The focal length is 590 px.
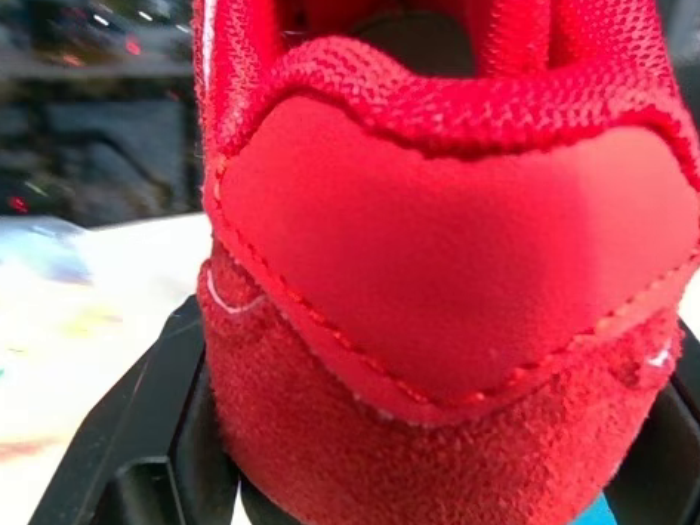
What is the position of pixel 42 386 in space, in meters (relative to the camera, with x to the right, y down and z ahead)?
(-0.156, 0.063, 0.297)

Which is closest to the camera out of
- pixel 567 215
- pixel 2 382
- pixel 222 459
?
pixel 567 215

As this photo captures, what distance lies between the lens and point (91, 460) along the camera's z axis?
0.204 feet

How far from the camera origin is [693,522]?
0.06 m

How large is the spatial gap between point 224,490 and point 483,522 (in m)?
0.03

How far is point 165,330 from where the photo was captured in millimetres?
79

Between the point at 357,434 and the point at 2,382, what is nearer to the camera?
the point at 357,434

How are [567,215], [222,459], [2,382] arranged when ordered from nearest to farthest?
[567,215] < [222,459] < [2,382]

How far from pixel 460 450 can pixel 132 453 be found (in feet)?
0.11

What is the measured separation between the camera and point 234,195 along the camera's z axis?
5.8cm

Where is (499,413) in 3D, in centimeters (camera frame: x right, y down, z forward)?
(1.4, 1.4, 5.5)

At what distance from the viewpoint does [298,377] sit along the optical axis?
58mm

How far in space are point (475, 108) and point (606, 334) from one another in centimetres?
2.4

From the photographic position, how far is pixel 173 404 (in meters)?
0.07

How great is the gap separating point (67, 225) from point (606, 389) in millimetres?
468

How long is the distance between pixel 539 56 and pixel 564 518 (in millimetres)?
50

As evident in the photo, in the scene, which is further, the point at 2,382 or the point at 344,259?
the point at 2,382

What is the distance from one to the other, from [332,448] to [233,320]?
1.7cm

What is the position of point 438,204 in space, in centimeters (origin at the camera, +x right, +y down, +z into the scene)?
(0.8, -0.5, 5.1)

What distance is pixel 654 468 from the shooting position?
0.225ft

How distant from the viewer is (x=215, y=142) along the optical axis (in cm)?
6.1

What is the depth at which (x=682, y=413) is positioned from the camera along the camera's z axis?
6.5 centimetres
